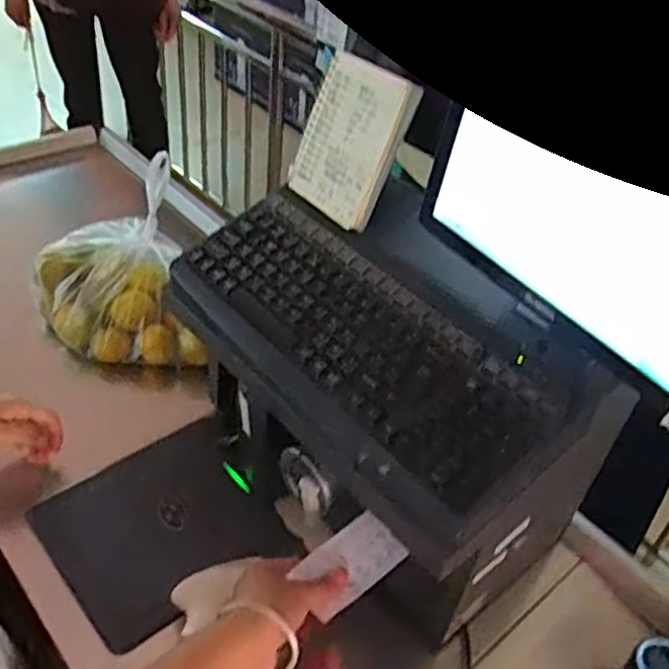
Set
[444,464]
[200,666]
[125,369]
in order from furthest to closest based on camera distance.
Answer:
[125,369] > [444,464] > [200,666]

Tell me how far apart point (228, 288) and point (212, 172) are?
2.22m

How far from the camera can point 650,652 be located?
671mm

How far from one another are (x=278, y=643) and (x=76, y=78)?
7.312ft

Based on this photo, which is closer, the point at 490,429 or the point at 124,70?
the point at 490,429

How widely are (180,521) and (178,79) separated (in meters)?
2.01

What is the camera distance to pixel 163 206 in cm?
95.8

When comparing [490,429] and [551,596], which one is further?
[551,596]

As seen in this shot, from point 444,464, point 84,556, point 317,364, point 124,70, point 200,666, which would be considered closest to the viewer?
point 200,666

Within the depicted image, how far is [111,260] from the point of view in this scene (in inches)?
36.26

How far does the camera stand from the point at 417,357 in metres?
0.59

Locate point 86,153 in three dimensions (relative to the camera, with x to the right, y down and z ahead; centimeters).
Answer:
(-48.7, -35.6, 139.7)

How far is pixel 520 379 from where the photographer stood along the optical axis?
0.57 m

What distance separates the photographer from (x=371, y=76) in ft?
2.17

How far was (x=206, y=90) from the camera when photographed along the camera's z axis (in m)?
2.54

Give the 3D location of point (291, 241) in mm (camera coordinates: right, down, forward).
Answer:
(-42, -92, 698)

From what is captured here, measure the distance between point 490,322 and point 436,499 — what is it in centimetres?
16.7

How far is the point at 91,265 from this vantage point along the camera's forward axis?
94.5 centimetres

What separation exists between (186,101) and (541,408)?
227.7 centimetres

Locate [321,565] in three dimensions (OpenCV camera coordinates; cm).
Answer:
(-1.1, 20.5, 63.2)

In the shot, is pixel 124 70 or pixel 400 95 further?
pixel 124 70

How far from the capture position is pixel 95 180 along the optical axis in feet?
4.59

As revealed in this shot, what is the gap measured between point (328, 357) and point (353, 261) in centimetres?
11.0
